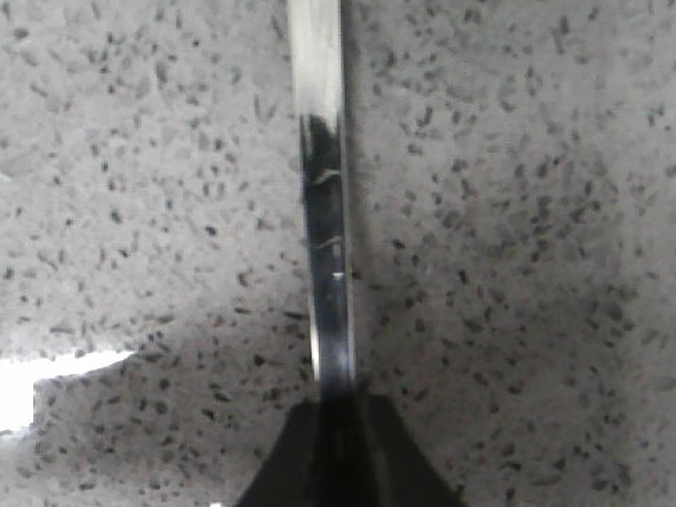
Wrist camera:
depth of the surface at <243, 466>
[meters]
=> ~0.124 meters
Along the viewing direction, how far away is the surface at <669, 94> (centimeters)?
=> ~12.1 centimeters
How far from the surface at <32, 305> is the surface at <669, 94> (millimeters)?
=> ~117 millimeters
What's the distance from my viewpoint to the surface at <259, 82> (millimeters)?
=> ~116 millimeters
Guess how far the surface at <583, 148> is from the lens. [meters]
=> ~0.121 meters
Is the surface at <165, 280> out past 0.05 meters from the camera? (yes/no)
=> yes
